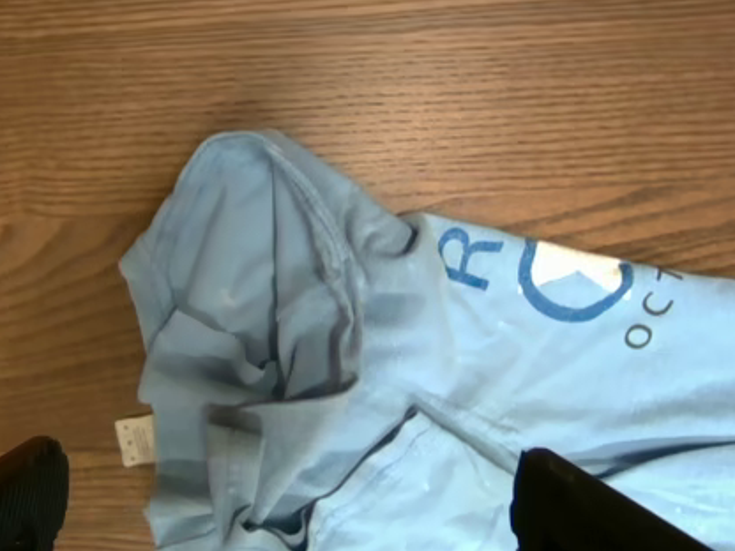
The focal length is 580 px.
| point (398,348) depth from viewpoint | 12 inches |
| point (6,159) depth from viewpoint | 10 inches |
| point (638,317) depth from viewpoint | 13 inches |
